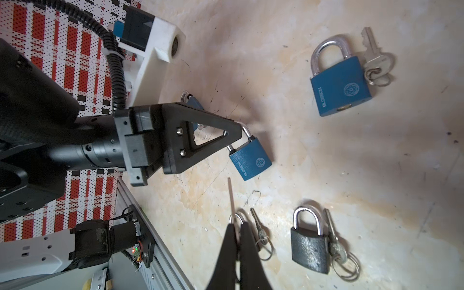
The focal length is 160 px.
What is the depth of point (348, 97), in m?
0.128
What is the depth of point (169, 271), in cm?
33.7
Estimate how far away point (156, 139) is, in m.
0.152
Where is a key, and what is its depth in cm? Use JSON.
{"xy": [379, 61], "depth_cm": 12.6}
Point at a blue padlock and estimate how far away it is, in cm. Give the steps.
Location: (249, 157)
Edges: (230, 159), (258, 141)
Apparent size = √((258 − 230)² + (159 − 141)²) = 33 px
Actual size ≈ 3.7 cm
Distance from the camera = focal length × actual size / apparent size = 160 × 3.7 / 33 = 17.9 cm
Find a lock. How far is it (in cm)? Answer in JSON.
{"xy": [340, 89], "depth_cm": 13.2}
